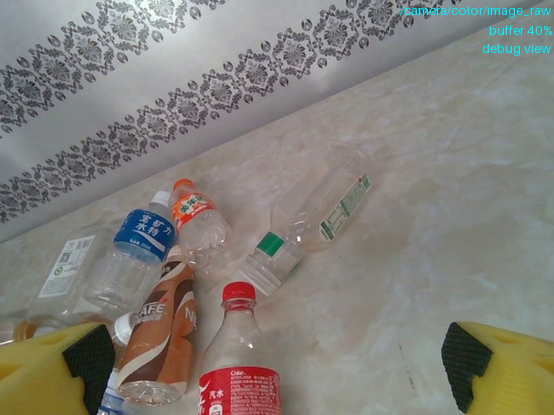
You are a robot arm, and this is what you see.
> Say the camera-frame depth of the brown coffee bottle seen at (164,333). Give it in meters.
0.302
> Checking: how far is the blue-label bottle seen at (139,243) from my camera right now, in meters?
0.403
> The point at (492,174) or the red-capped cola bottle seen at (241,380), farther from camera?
point at (492,174)
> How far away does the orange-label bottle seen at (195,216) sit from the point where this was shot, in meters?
0.375
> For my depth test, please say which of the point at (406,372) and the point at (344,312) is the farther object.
point at (344,312)
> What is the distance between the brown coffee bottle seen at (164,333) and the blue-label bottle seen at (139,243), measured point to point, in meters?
0.138
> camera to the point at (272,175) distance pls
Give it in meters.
0.445
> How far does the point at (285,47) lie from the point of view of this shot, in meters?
0.455
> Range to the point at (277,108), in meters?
0.522
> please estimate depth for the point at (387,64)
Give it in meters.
0.477
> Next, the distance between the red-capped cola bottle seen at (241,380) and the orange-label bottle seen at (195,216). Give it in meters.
0.189
